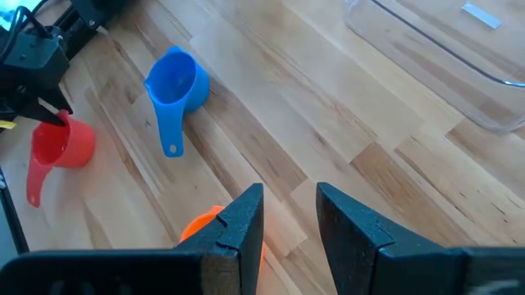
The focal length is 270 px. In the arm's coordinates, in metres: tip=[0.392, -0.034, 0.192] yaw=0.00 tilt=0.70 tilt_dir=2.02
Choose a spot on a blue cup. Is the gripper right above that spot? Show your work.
Blue cup: pixel (176, 78)
Going straight down, the gripper lands at: (339, 210)
Error right in the picture ~ -0.217 m
Error up in the picture ~ 0.189 m
Picture right, in the arm's axes = (cos(yaw), sin(yaw)) = (cos(0.00), sin(0.00)) = (1.000, 0.000)
Picture up, in the arm's axes = (-sin(yaw), cos(yaw)) = (0.000, 1.000)
Move = error right * picture right + error up * picture up = -0.217 * (1.000, 0.000) + 0.189 * (0.000, 1.000) = (-0.217, 0.189) m
New position = tip + move = (0.392, -0.034) + (-0.217, 0.189) = (0.175, 0.155) m
Length of the move = sqrt((-0.217)**2 + 0.189**2) = 0.288 m
Lined up (within 0.02 m)? 0.288 >= 0.02, so no
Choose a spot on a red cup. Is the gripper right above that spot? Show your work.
Red cup: pixel (70, 143)
Going straight down, the gripper lands at: (339, 210)
Error right in the picture ~ -0.362 m
Error up in the picture ~ 0.092 m
Picture right, in the arm's axes = (cos(yaw), sin(yaw)) = (cos(0.00), sin(0.00)) = (1.000, 0.000)
Picture up, in the arm's axes = (-sin(yaw), cos(yaw)) = (0.000, 1.000)
Move = error right * picture right + error up * picture up = -0.362 * (1.000, 0.000) + 0.092 * (0.000, 1.000) = (-0.362, 0.092) m
New position = tip + move = (0.392, -0.034) + (-0.362, 0.092) = (0.030, 0.058) m
Length of the move = sqrt((-0.362)**2 + 0.092**2) = 0.374 m
Lined up (within 0.02 m)? 0.374 >= 0.02, so no
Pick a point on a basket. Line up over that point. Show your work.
Basket: pixel (443, 57)
Going straight down, the gripper lands at: (339, 210)
Error right in the picture ~ 0.122 m
Error up in the picture ~ 0.163 m
Picture right, in the arm's axes = (cos(yaw), sin(yaw)) = (cos(0.00), sin(0.00)) = (1.000, 0.000)
Picture up, in the arm's axes = (-sin(yaw), cos(yaw)) = (0.000, 1.000)
Move = error right * picture right + error up * picture up = 0.122 * (1.000, 0.000) + 0.163 * (0.000, 1.000) = (0.122, 0.163) m
New position = tip + move = (0.392, -0.034) + (0.122, 0.163) = (0.514, 0.129) m
Length of the move = sqrt(0.122**2 + 0.163**2) = 0.204 m
Lined up before the move (within 0.02 m)? 0.204 >= 0.02, so no
